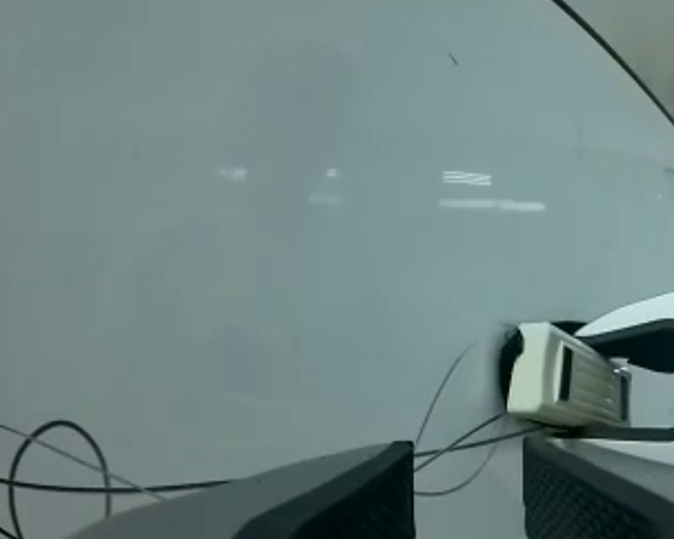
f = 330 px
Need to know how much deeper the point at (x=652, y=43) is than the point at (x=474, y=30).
About 1250 millimetres.
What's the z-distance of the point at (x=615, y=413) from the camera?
About 150 millimetres.
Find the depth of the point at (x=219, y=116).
About 160 millimetres.
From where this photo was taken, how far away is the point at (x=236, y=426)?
About 133 millimetres.
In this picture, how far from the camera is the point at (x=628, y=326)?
About 146 millimetres.
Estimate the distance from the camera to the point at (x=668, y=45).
About 1432 millimetres.
